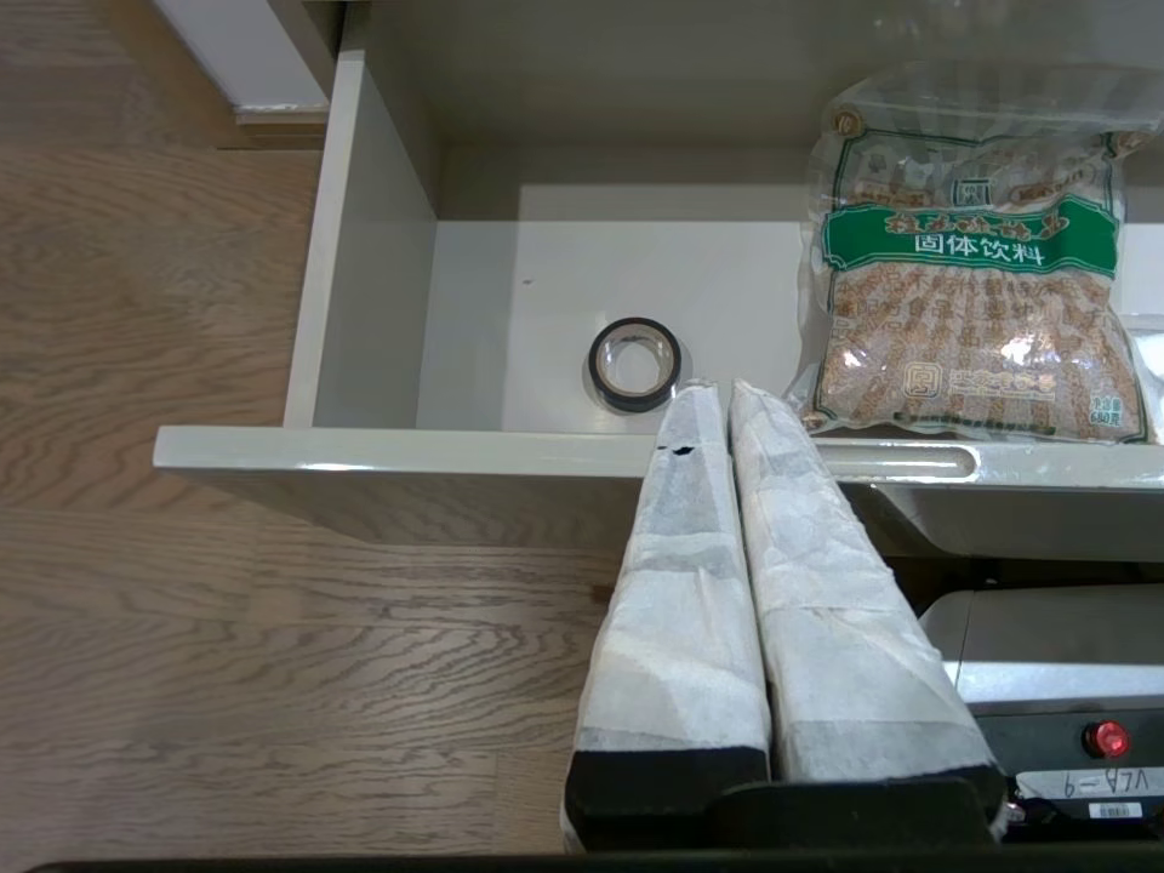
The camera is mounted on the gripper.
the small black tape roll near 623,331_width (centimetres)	6
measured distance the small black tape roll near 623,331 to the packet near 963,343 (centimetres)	22
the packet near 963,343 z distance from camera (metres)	0.48
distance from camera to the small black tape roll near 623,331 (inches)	22
